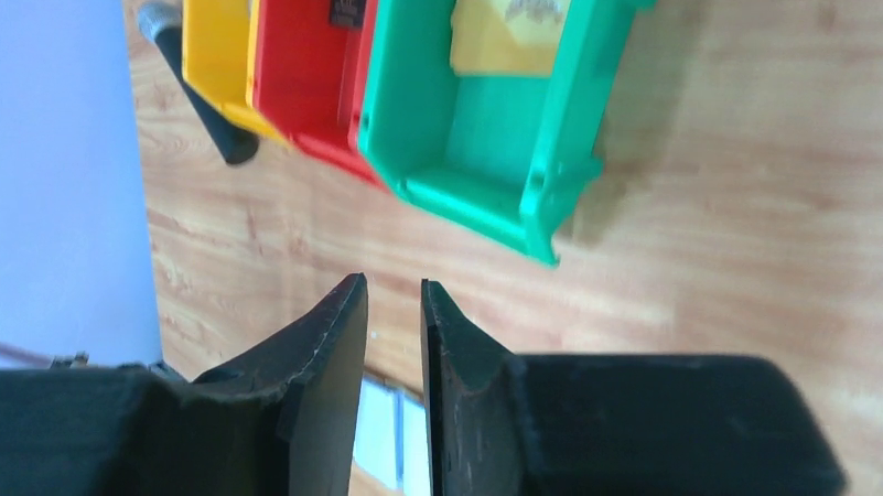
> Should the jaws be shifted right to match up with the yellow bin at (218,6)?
no
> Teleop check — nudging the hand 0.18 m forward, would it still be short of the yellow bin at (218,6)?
yes
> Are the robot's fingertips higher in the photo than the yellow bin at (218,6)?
no
